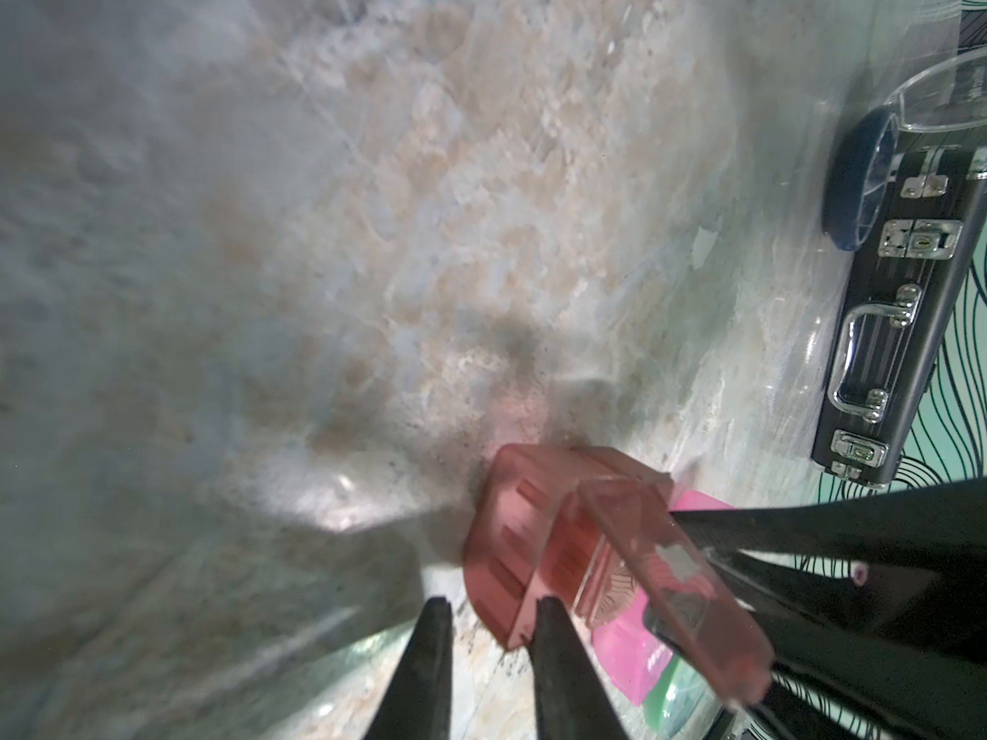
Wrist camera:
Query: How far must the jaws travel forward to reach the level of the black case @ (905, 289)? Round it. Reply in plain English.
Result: The approach-axis offset between the TCP and the black case @ (905, 289) is 26 cm.
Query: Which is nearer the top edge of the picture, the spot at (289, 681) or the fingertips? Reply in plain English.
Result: The fingertips are closer to the top edge than the spot at (289, 681).
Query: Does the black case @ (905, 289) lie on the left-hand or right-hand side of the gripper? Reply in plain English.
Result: Measured against the claw, the black case @ (905, 289) lies right.
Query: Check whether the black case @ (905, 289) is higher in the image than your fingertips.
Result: Yes.
